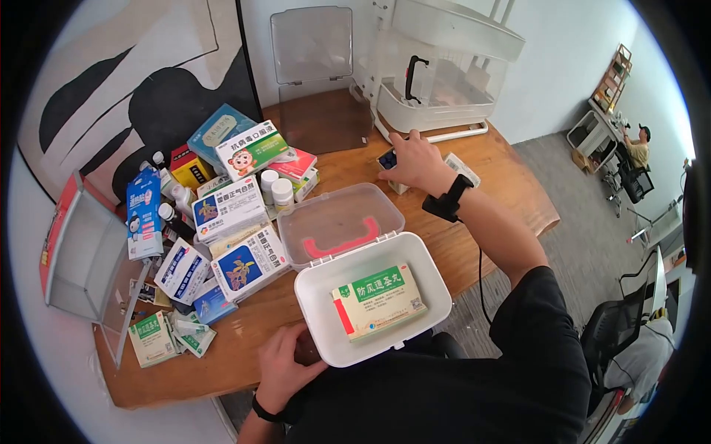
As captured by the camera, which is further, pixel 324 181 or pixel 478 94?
pixel 478 94

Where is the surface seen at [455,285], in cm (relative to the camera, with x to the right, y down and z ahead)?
(20.4, 13.0, 42.2)

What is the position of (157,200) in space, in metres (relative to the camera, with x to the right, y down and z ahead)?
(-0.410, -0.042, 0.337)

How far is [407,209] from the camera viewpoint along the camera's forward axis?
51.8 cm

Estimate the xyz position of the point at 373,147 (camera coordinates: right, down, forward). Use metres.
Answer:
(0.047, -0.196, 0.579)

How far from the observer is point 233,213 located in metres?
0.38

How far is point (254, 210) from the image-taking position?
394 millimetres

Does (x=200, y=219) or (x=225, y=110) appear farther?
(x=225, y=110)

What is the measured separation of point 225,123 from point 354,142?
1.107 feet

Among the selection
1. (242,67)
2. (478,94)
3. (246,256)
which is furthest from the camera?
(478,94)

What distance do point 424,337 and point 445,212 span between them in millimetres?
355

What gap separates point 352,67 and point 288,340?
27.53 inches

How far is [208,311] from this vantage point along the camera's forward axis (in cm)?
35.6

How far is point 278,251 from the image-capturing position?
392 mm

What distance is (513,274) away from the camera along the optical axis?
314 millimetres

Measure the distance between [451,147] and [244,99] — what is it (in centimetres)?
62.7

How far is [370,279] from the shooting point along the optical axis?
39.5cm

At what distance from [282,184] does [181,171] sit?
27.2 centimetres

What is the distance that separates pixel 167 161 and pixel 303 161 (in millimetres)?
407

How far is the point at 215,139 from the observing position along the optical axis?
16.46 inches

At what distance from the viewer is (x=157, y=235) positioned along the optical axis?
1.054 feet

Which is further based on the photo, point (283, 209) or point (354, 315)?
point (283, 209)

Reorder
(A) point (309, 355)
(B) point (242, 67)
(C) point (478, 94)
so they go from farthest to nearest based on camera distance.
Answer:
(C) point (478, 94) → (B) point (242, 67) → (A) point (309, 355)
